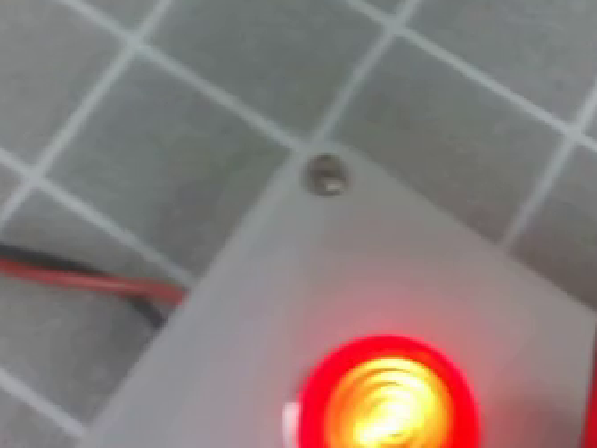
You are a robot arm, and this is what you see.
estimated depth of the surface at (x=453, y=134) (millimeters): 254
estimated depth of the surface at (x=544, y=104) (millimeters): 257
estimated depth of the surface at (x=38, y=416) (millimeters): 232
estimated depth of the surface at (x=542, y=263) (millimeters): 246
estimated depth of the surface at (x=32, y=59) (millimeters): 253
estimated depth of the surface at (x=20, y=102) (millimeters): 250
